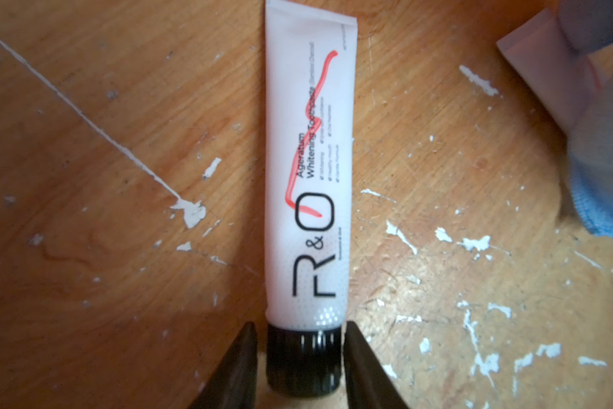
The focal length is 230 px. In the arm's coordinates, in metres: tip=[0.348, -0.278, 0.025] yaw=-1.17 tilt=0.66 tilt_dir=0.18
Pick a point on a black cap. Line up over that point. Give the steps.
Black cap: at (302, 359)
Going straight down, the gripper lands at: (297, 334)
Error right in the picture ~ -0.001 m
Error up in the picture ~ -0.003 m
Picture right, in the arm's axes = (cos(yaw), sin(yaw)) = (cos(-1.17), sin(-1.17)) = (0.390, -0.921)
Picture up, in the arm's axes = (-sin(yaw), cos(yaw)) = (0.921, 0.390)
Move = error right * picture right + error up * picture up = -0.001 * (0.390, -0.921) + (-0.003) * (0.921, 0.390) = (-0.003, 0.000) m
New position = tip + move = (0.348, -0.278) + (-0.003, 0.000) = (0.345, -0.278) m
Length of the move = sqrt((-0.003)**2 + 0.000**2) = 0.003 m
Lined up to begin with (within 0.02 m)? 0.003 < 0.02, so yes
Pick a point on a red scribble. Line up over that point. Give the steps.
Red scribble: at (308, 118)
Going straight down, the gripper lands at: (297, 334)
Error right in the picture ~ 0.002 m
Error up in the picture ~ 0.081 m
Picture right, in the arm's axes = (cos(yaw), sin(yaw)) = (cos(-1.17), sin(-1.17)) = (0.390, -0.921)
Picture up, in the arm's axes = (-sin(yaw), cos(yaw)) = (0.921, 0.390)
Move = error right * picture right + error up * picture up = 0.002 * (0.390, -0.921) + 0.081 * (0.921, 0.390) = (0.075, 0.030) m
New position = tip + move = (0.348, -0.278) + (0.075, 0.030) = (0.423, -0.248) m
Length of the move = sqrt(0.075**2 + 0.030**2) = 0.081 m
Lined up to begin with (within 0.02 m)? 0.081 >= 0.02, so no
